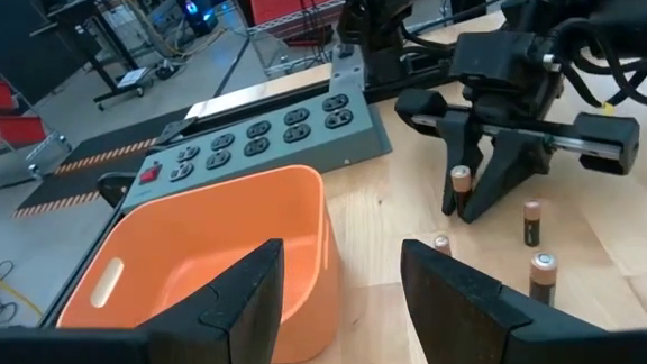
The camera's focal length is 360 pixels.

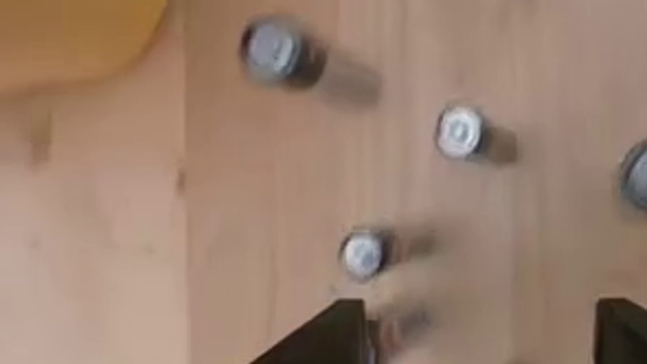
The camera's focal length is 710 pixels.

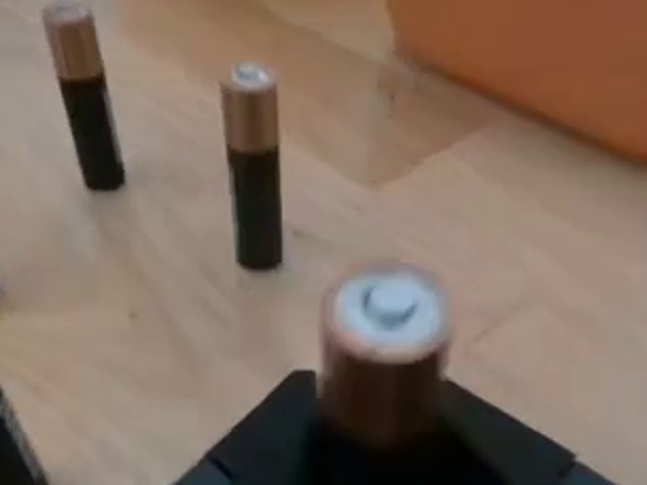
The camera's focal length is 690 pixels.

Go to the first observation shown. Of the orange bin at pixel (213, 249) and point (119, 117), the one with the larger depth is point (119, 117).
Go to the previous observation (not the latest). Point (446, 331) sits one hundred seventy-eight millimetres from the camera.
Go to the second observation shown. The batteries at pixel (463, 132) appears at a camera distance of one hundred thirty-seven millimetres.
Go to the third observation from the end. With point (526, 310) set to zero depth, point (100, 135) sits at three thousand four hundred five millimetres.
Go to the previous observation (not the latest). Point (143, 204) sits two hundred thirteen millimetres from the camera.
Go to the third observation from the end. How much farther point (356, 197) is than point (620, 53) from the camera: one hundred three millimetres.
